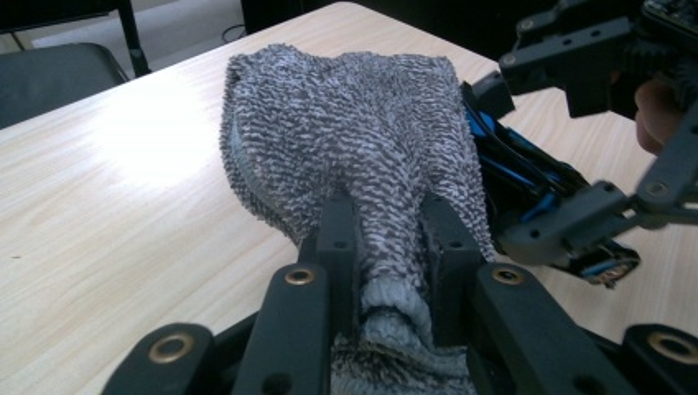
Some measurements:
Operator: is pixel (318, 338) more distant from the lens than pixel (422, 175)
1) Yes
2) No
Robot: 2
Operator: What's the depth to the cloth at pixel (354, 130)?
1) 9.8 cm
2) 17.5 cm
Robot: 1
Operator: Give me the depth of pixel (282, 83).
1) 36.8 cm
2) 20.0 cm
3) 10.9 cm
Robot: 3
Operator: Looking at this photo, what's the depth of pixel (465, 208)?
1) 5.2 cm
2) 18.9 cm
3) 2.7 cm
4) 9.9 cm
Robot: 4
Operator: Of the two, pixel (195, 111) and pixel (213, 264), which one is farther back?
1) pixel (213, 264)
2) pixel (195, 111)
Robot: 2
Operator: How far apart, point to point, are the cloth at pixel (354, 130) and pixel (213, 264)?
1) 28.3 cm
2) 9.9 cm
3) 16.7 cm
4) 5.9 cm
Robot: 3
Operator: Depth estimate for pixel (292, 351), please.
1) 5.3 cm
2) 10.9 cm
Robot: 1
